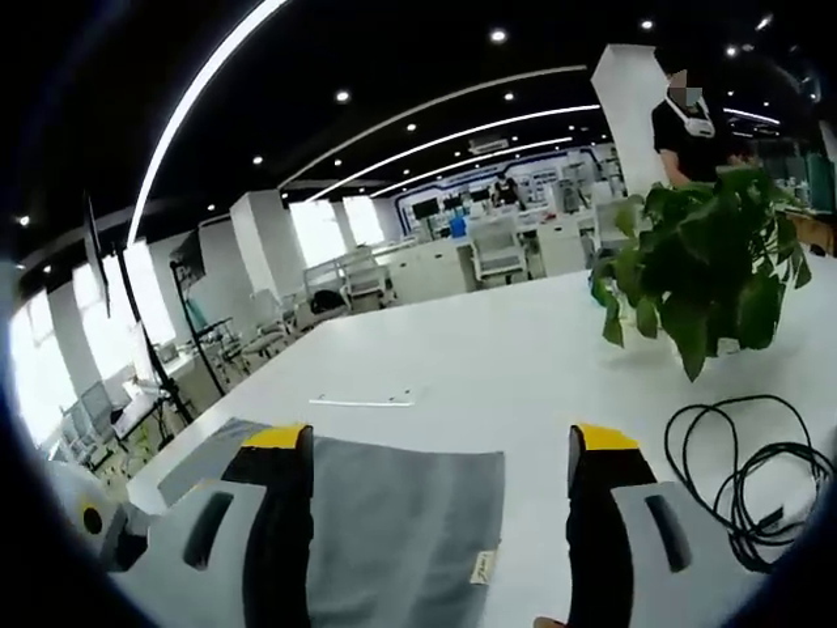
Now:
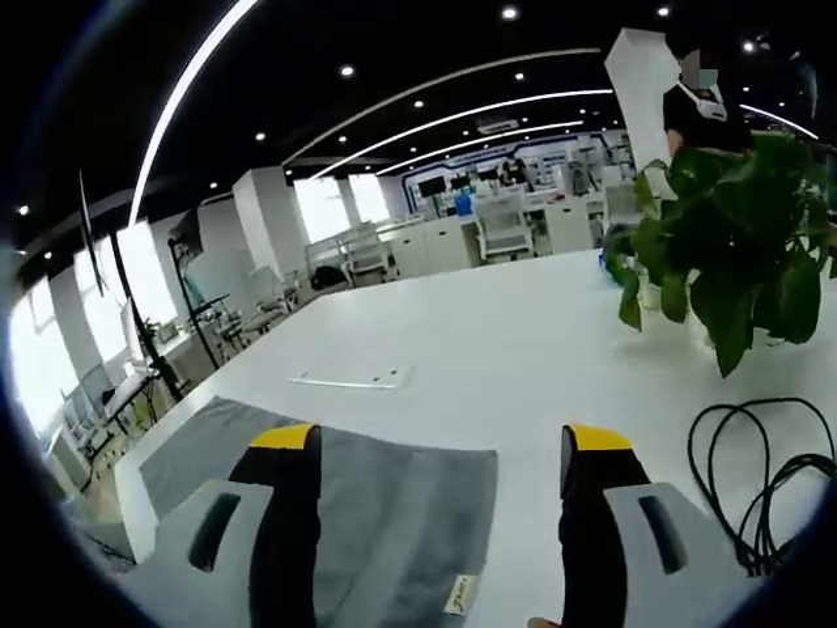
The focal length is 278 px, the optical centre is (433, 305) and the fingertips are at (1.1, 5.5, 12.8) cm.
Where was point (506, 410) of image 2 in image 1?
[509, 418]
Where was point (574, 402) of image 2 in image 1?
[567, 409]
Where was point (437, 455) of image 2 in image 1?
[452, 459]
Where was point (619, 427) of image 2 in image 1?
[622, 427]
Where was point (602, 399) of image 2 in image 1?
[591, 405]
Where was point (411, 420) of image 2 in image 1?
[427, 431]
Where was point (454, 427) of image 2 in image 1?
[465, 435]
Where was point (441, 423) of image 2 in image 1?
[453, 432]
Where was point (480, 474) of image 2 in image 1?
[491, 472]
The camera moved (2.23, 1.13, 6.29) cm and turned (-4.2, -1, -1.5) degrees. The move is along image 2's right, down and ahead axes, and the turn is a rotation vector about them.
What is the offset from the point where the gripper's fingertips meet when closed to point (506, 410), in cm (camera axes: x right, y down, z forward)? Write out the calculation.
Match in image 1: (509, 418)
Lens distortion: too large to triangulate
Depth: about 32.2 cm
Right of the camera: about 9.1 cm
Down from the camera: about 13.1 cm
Offset = (right, down, depth) - fingertips = (9.1, 13.1, 32.2) - (1.1, 5.5, 12.8) = (8.0, 7.6, 19.4) cm
Between the fingers? no
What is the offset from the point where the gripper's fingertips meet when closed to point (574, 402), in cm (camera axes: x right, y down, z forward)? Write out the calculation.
Match in image 1: (567, 409)
Lens distortion: too large to triangulate
Depth: about 29.4 cm
Right of the camera: about 17.2 cm
Down from the camera: about 11.8 cm
Offset = (right, down, depth) - fingertips = (17.2, 11.8, 29.4) - (1.1, 5.5, 12.8) = (16.1, 6.3, 16.6) cm
Between the fingers? no
